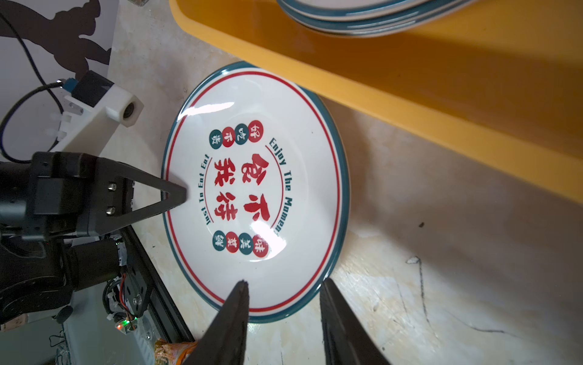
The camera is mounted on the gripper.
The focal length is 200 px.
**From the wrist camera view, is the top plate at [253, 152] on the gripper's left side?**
Yes

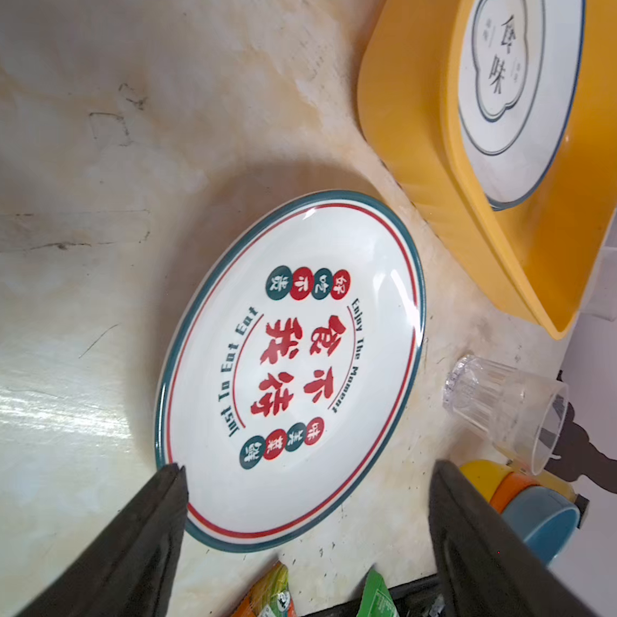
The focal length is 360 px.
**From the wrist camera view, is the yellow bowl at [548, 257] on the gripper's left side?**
No

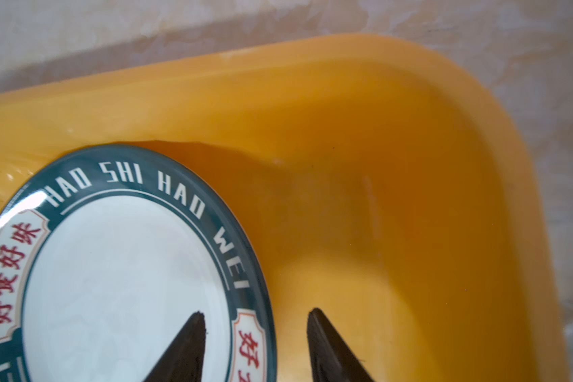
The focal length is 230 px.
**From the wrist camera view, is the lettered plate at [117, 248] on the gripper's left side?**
Yes

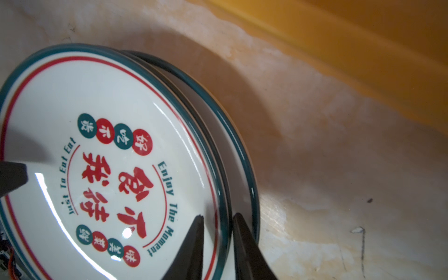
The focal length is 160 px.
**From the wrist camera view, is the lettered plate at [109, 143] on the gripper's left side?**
Yes

